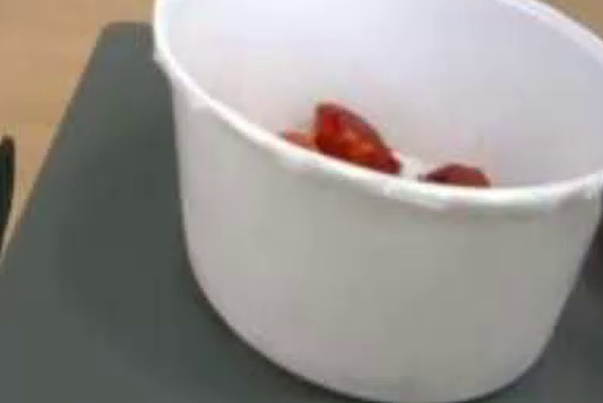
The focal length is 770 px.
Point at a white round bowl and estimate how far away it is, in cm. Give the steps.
Location: (398, 291)
Endpoints: (167, 77), (581, 261)
Apparent size = √((581 - 167)² + (261 - 77)²) = 453 px
Physical size ≈ 17.5 cm
Distance from the camera = focal length × physical size / apparent size = 770 × 17.5 / 453 = 29.7 cm
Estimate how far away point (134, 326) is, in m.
0.347
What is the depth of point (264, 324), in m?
0.324
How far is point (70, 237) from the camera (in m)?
0.390
